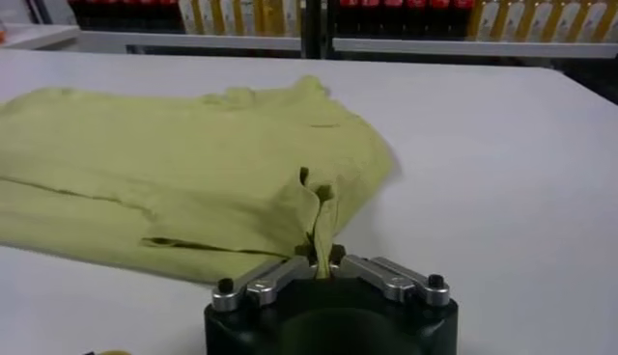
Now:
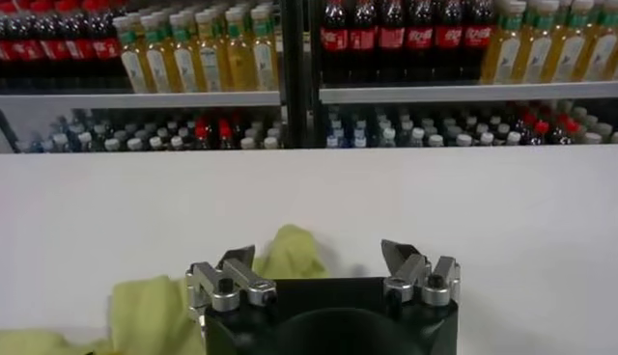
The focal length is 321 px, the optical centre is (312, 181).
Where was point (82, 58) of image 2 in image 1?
[149, 3]
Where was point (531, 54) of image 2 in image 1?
[508, 16]
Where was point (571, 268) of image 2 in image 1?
[435, 106]
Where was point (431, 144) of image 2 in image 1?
hidden
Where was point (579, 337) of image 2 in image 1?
[420, 122]
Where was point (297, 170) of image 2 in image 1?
[306, 68]
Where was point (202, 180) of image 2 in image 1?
[249, 70]
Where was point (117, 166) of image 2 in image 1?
[197, 62]
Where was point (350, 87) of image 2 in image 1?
[357, 37]
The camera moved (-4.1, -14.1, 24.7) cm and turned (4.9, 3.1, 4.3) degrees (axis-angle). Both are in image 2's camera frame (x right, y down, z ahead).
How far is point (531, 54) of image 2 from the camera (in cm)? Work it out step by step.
Same point in image 1: (508, 16)
Lens distortion: small
Without the rotation = (508, 16) rotated by (-4.9, -3.1, -4.3) degrees = (467, 41)
Shift in x = 467 − 531 = -64 px
Pixels from centre = 467 − 312 = 155 px
Depth = (focal length × move right − pixels from centre × move ahead) / shift = (321 × (-4.1) − 155 × 24.7) / (-64) = (-1316.1 − 3828.5) / (-64) = -5144.6 / (-64) = 80.4 cm
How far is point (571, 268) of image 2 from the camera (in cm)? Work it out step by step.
Same point in image 1: (435, 106)
Lens distortion: small
Without the rotation = (435, 106) rotated by (-4.9, -3.1, -4.3) degrees = (409, 128)
Shift in x = 409 − 571 = -162 px
Pixels from centre = 409 − 312 = 97 px
Depth = (focal length × move right − pixels from centre × move ahead) / shift = (321 × (-4.1) − 97 × 24.7) / (-162) = (-1316.1 − 2395.9) / (-162) = -3712 / (-162) = 22.9 cm
